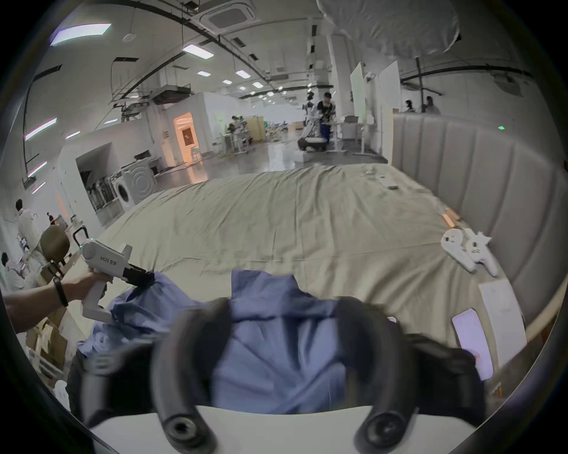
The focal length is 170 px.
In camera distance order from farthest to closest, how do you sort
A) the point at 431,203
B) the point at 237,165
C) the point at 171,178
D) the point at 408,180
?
1. the point at 171,178
2. the point at 237,165
3. the point at 408,180
4. the point at 431,203

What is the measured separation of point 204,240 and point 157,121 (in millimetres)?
8324

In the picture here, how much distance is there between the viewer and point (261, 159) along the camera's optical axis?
397.6cm

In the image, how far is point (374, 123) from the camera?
2.844 meters

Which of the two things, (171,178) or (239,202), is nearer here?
(239,202)

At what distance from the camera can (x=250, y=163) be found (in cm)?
382.9

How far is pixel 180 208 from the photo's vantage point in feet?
2.450

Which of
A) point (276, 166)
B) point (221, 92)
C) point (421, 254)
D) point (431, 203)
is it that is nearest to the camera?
point (421, 254)

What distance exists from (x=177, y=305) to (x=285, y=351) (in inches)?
7.62

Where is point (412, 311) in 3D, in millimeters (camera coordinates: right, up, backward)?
(231, -152, -218)

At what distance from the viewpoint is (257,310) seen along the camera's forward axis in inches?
9.63

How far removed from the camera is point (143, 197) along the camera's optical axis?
210.9 centimetres

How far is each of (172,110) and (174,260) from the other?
8.533 metres

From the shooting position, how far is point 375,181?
69.5cm

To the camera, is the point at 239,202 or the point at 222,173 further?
the point at 222,173

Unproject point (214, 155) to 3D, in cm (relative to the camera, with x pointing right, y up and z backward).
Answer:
(-287.7, 295.5, -613.3)

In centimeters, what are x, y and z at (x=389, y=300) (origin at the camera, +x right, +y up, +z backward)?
(19.3, -13.6, -25.1)

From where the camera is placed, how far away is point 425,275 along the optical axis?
0.269m

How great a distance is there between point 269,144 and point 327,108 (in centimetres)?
290.3

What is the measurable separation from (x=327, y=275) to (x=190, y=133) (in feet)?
27.038

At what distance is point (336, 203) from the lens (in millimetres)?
563

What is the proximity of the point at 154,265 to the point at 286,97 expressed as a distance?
8.008 m

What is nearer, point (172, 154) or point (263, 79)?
point (263, 79)
